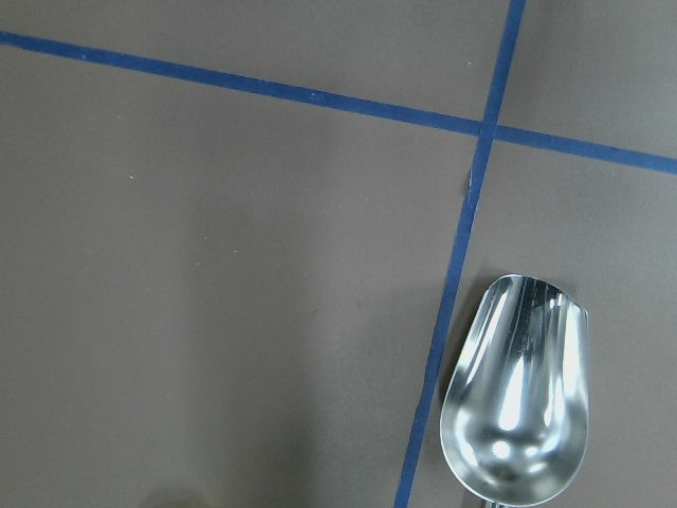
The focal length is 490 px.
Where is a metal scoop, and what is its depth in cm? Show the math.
Location: (513, 423)
Edges: (447, 391), (587, 391)
Size in the image = 587 − 447 = 140 px
Real size ≈ 9.7 cm
Distance from the camera = focal length × real size ÷ size in the image = 490 × 9.7 ÷ 140 = 34.0 cm
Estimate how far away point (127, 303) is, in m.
0.36
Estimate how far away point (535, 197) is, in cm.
34.1
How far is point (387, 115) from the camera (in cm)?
33.9
